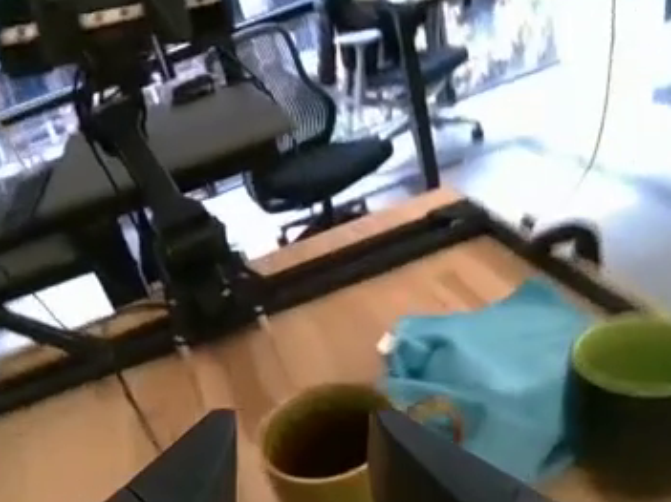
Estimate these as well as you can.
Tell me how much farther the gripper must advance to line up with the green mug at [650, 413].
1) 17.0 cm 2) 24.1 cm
2
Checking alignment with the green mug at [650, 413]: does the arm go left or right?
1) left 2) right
2
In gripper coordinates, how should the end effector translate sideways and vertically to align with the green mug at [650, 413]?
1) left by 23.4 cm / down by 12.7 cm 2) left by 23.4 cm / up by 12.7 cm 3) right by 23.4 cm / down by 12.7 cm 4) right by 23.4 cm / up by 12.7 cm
3
